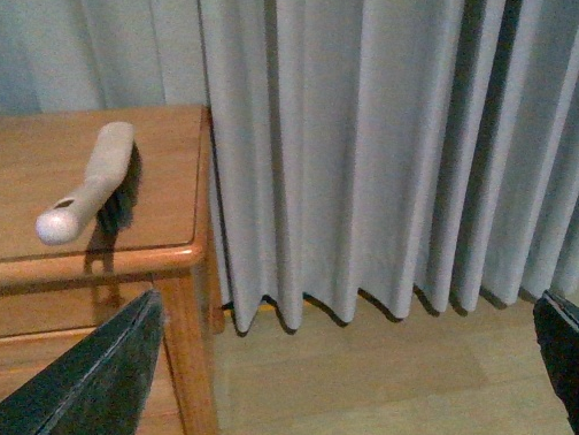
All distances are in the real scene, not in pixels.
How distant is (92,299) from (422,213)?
651 millimetres

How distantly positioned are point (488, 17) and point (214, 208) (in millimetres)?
572

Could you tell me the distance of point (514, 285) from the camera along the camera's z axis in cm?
105.5

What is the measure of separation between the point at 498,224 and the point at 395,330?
0.33 meters

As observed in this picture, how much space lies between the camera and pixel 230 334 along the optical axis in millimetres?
1032

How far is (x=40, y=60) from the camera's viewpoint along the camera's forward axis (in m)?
0.70

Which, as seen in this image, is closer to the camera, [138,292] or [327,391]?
[138,292]

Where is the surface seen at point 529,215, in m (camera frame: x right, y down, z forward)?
(0.508, -0.003, 0.946)

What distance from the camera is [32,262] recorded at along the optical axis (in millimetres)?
417

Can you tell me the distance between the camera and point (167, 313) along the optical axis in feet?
1.55

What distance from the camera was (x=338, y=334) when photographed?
3.297 ft

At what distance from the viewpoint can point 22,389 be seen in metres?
0.07

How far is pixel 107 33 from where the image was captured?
708 millimetres

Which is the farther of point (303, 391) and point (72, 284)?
point (303, 391)

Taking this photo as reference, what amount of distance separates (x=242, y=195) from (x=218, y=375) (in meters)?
0.37

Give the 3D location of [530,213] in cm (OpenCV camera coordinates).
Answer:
(50.8, -0.8, 94.2)

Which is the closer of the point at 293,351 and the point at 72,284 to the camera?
the point at 72,284

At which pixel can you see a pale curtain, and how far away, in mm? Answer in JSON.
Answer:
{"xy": [400, 96], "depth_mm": 815}
